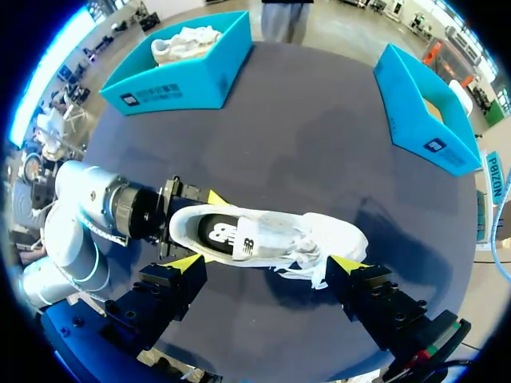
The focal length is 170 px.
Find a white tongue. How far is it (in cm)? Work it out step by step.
Location: (258, 239)
Edge pixels: (235, 237), (289, 247)
Apparent size = sqrt((289 - 235)^2 + (247 - 237)^2) = 55 px
Physical size: about 6.3 cm
Depth = focal length * physical size / apparent size = 170 * 6.3 / 55 = 19.5 cm
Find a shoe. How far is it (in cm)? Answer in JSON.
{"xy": [293, 243], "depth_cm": 19.0}
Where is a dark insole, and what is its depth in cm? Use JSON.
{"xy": [217, 227], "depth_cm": 24.5}
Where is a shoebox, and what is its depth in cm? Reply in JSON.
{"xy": [176, 91], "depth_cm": 26.6}
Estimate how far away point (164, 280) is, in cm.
6.5
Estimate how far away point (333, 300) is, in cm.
25.6
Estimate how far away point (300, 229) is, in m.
0.199
